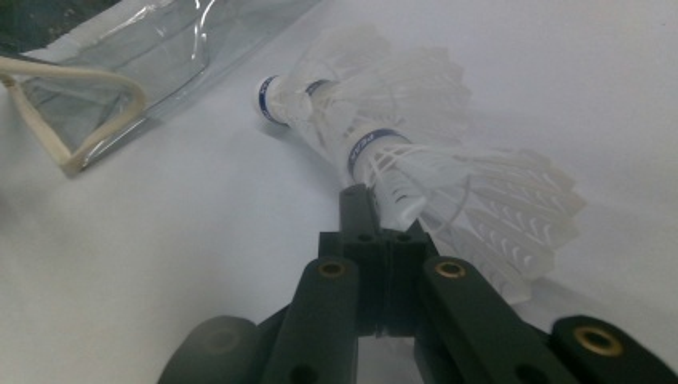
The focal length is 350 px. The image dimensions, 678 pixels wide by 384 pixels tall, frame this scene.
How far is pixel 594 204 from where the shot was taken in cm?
12.6

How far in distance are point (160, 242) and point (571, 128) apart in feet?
0.641

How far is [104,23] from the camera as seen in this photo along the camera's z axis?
0.380 m

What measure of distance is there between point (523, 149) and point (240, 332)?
0.455 feet

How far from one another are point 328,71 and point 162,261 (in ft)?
0.386

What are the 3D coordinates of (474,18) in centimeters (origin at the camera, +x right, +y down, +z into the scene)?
(8.5, -10.9, 21.6)

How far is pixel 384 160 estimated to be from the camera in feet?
0.344

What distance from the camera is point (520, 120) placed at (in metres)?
0.159

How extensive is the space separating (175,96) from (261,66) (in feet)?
0.213

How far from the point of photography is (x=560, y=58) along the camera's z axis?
0.578 ft

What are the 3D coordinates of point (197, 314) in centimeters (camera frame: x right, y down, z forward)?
(-5.7, 4.9, 14.0)

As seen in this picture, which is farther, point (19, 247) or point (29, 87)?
point (29, 87)

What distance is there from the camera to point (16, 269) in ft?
0.595

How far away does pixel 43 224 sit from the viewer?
19.8 centimetres

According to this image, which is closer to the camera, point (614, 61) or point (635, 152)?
point (635, 152)

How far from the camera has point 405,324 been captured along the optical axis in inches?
3.10

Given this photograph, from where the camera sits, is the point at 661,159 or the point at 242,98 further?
the point at 242,98

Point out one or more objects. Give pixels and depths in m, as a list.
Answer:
- bag (136, 55): 0.306 m
